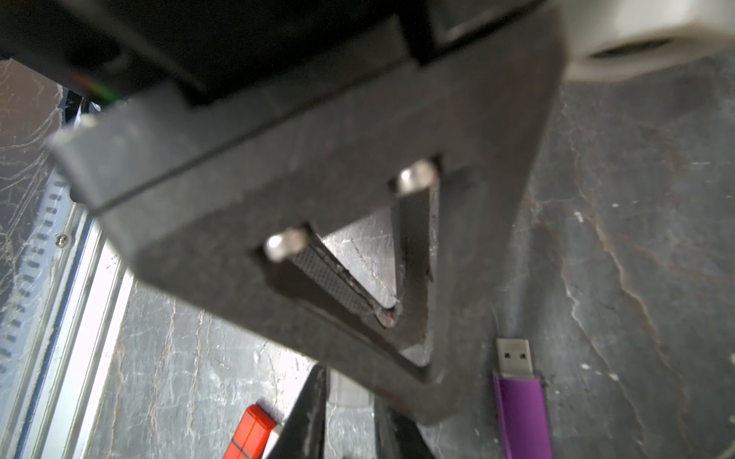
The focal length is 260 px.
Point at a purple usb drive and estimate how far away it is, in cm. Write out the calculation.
Pixel: (521, 414)
Edges: (495, 402), (543, 396)
Size in the image = √((543 - 495)² + (402 - 396)²) = 48 px
Actual size ≈ 1.9 cm
Depth = focal length · actual size / size in the image = 260 · 1.9 / 48 = 10.3 cm
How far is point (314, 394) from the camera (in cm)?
8.1
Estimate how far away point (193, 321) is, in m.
0.166
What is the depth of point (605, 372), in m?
0.106
